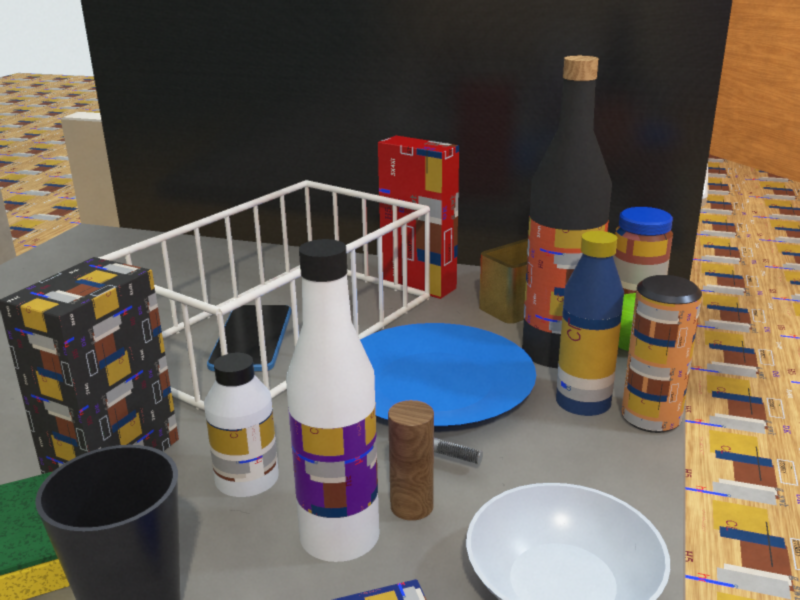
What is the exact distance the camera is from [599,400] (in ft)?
2.429

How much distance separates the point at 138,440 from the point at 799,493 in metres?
1.360

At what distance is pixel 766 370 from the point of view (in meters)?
1.987

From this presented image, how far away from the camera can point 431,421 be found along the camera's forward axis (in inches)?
23.29

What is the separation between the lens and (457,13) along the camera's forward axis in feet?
3.423

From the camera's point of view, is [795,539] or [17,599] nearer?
[17,599]

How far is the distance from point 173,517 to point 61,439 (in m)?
0.191

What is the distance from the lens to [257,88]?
3.847 ft

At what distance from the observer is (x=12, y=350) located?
618 millimetres

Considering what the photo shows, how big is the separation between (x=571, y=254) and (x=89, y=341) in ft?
1.429

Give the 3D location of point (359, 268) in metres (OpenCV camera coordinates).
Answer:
(-0.053, -0.042, 1.067)

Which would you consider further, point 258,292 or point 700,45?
point 700,45

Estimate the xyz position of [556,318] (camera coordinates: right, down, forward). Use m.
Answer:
(0.155, 0.018, 0.802)

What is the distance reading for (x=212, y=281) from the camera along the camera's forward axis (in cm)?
103.5

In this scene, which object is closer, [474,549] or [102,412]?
[474,549]

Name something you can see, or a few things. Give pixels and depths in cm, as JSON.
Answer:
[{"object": "box", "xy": [426, 186], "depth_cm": 92.8}, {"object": "bottle", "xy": [563, 210], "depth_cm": 75.4}]

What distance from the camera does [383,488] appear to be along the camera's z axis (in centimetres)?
65.6

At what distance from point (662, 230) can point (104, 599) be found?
644mm
